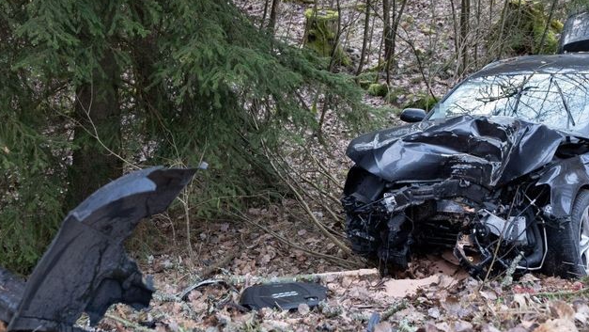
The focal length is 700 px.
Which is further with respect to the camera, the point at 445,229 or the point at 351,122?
the point at 351,122

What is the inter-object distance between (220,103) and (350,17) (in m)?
6.58

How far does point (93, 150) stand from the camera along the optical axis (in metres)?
7.15

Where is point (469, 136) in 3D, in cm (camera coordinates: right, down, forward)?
(135, -23, 534)

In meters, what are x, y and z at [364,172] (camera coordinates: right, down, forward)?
(0.58, 0.05, 5.75)

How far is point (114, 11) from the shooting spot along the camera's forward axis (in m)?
6.24

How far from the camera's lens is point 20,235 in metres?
6.44

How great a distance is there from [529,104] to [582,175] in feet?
3.48

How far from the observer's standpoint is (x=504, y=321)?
3.99 meters

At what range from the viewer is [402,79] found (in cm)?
1286

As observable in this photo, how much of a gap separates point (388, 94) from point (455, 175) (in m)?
6.73

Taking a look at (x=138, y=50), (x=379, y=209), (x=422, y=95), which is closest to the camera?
(x=379, y=209)

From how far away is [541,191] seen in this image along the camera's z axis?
16.6ft

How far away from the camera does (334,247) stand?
6.94 metres

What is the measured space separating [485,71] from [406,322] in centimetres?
370

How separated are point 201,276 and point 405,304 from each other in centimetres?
240

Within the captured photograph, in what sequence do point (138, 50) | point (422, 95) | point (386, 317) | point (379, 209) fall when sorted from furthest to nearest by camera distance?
1. point (422, 95)
2. point (138, 50)
3. point (379, 209)
4. point (386, 317)

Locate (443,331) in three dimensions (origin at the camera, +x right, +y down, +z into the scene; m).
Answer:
(0.82, 0.91, 3.88)

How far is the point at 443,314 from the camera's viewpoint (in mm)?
4307

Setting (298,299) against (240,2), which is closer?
(298,299)

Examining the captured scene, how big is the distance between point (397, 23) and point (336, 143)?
368 cm

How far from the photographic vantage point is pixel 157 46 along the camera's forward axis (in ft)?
21.9

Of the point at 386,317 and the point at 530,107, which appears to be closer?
the point at 386,317
